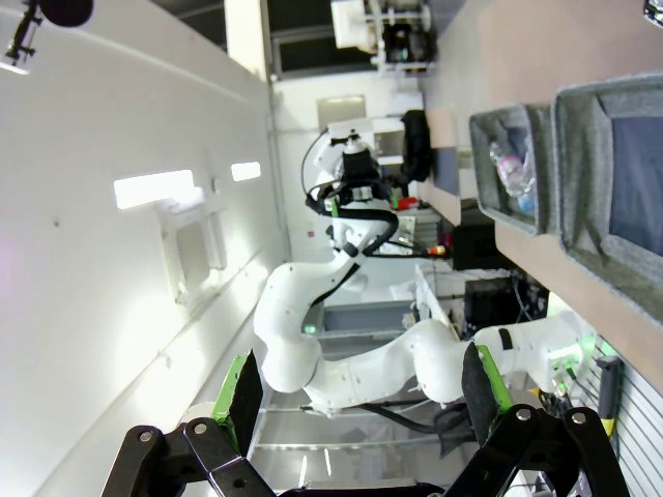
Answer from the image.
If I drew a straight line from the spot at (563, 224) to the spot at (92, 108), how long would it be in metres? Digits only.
2.21
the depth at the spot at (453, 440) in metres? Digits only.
2.29
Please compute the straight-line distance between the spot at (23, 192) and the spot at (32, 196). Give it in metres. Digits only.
0.06
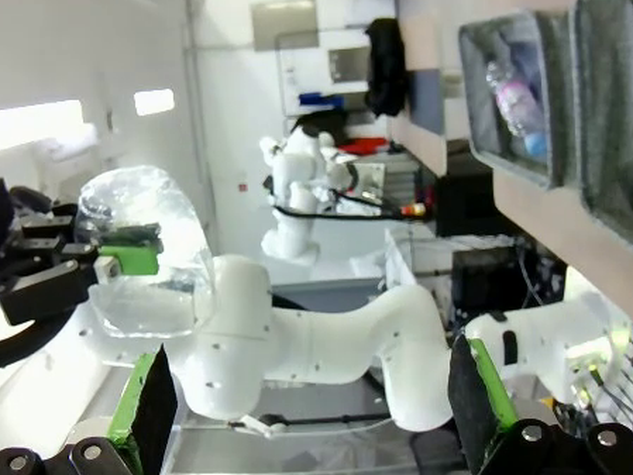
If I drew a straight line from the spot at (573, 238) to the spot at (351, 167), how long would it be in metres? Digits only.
1.45
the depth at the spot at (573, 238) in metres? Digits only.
0.65
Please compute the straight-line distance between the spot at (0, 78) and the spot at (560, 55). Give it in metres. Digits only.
2.31
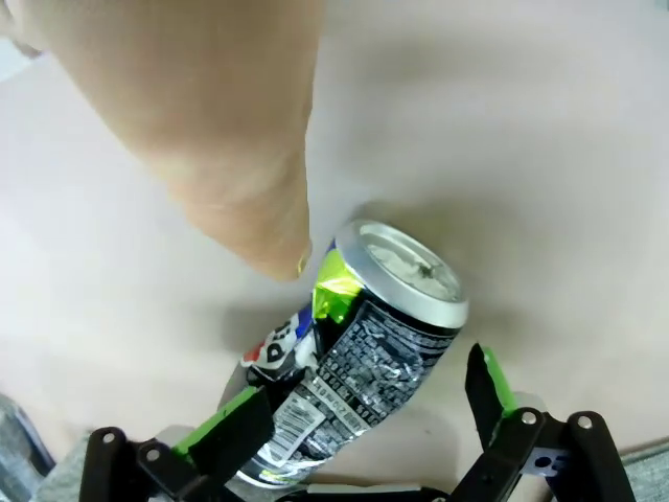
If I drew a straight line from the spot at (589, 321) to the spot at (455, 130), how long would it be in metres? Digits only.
0.10
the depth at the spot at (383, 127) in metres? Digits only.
0.13
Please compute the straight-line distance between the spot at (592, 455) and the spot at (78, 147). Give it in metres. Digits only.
0.23
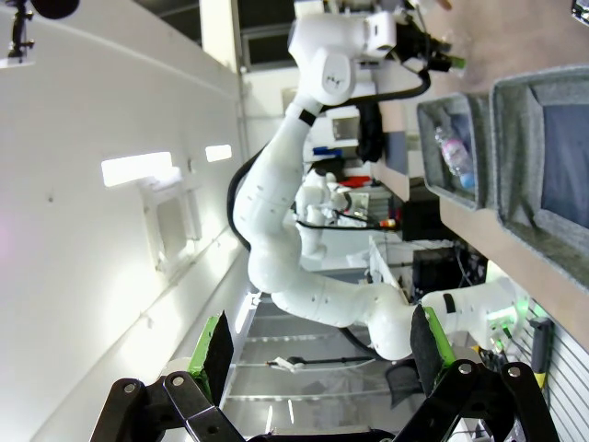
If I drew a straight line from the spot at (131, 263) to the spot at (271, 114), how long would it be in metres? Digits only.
3.75
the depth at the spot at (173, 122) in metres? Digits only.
2.97
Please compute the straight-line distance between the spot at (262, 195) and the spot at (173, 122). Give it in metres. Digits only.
2.75
